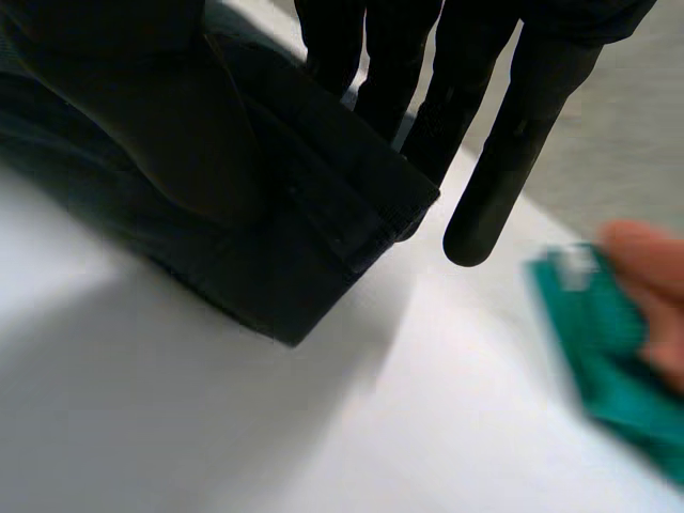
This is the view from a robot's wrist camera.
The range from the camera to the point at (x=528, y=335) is 27.1 centimeters.
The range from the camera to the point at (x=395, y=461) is 14.5 centimeters.
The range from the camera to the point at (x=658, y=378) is 22.2 centimeters.
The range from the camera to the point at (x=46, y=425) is 9.9 centimeters.
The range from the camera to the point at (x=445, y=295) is 24.8 centimeters.
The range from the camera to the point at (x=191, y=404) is 12.1 centimeters.
